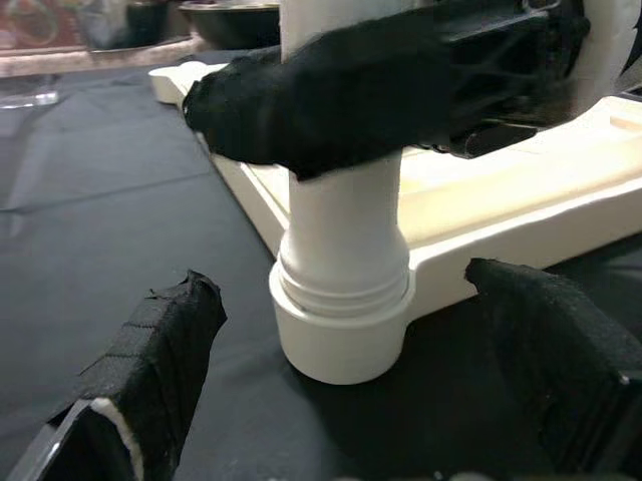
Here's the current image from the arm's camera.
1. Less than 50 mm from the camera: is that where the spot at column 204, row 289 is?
Nope.
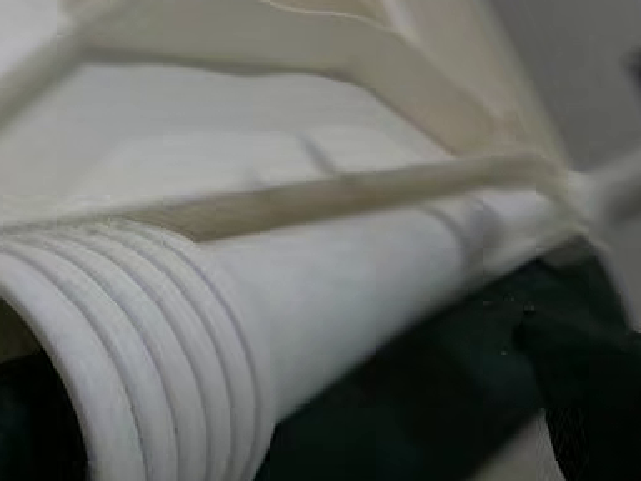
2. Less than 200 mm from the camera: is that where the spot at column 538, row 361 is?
Yep.
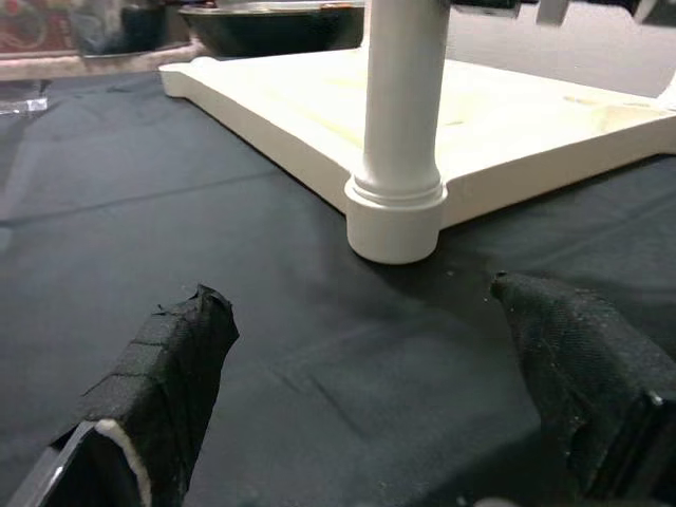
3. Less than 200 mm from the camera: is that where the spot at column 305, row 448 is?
Yep.
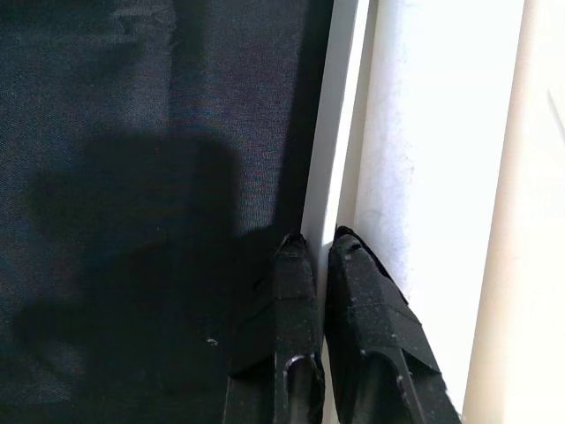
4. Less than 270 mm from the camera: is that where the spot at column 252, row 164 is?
Yep.
